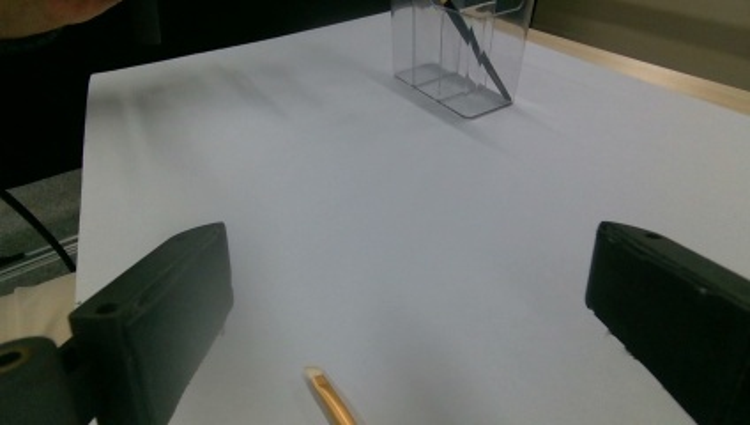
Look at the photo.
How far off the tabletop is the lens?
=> 0.170 m.
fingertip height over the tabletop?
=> 0.090 m.
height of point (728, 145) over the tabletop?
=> 0.000 m.
